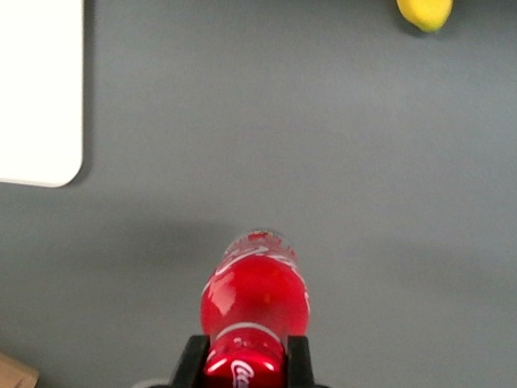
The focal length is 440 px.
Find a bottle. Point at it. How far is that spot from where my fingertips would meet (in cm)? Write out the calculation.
Where the fingertips would meet: at (242, 360), depth: about 15.5 cm
Bottle: at (256, 305), depth: about 16.8 cm
Ahead = object depth - fingertip depth = 16.8 - 15.5 = 1.3 cm
Right of the fingertips: about 0.4 cm
Down from the fingertips: about -1.7 cm
Straight-line distance = sqrt(ahead^2 + right^2 + down^2) = sqrt(1.3^2 + 0.4^2 + (-1.7)^2) = 2.2 cm
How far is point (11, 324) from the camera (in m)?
0.553
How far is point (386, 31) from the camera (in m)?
0.479
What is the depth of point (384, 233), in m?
0.526
